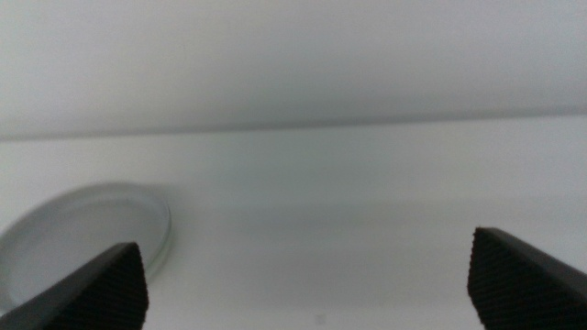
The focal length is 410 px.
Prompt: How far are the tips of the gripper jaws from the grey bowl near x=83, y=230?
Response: 42.2 centimeters

